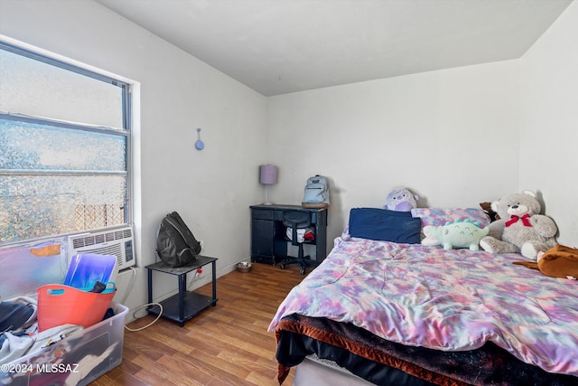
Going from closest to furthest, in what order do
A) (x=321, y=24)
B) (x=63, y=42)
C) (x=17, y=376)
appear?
1. (x=17, y=376)
2. (x=63, y=42)
3. (x=321, y=24)

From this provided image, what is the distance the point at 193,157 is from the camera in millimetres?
2740

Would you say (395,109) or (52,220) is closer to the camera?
(52,220)

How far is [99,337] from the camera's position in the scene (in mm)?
1549

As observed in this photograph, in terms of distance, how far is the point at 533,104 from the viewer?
7.98 ft

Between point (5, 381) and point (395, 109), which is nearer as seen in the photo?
point (5, 381)

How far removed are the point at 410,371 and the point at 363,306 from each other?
309 millimetres

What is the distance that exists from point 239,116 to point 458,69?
2.79m

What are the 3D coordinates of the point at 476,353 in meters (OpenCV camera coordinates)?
(0.78, 0.67, 1.02)

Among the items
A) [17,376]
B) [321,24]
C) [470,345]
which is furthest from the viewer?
[321,24]

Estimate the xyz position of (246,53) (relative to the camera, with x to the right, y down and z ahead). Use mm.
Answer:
(-459, -1489, 2633)

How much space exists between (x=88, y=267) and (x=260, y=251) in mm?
2201

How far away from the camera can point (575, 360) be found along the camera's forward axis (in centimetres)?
91

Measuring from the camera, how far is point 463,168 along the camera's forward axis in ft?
9.71

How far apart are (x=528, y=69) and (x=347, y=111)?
191cm

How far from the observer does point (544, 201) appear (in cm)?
226

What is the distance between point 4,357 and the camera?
121cm

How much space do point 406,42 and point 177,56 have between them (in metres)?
2.31

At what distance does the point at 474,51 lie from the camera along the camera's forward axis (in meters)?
2.59

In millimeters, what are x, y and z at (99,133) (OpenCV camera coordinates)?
(-1563, -492, 2031)

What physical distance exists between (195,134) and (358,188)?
2.23 m

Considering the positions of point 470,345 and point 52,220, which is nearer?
point 470,345

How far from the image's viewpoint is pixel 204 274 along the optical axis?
2.90 m
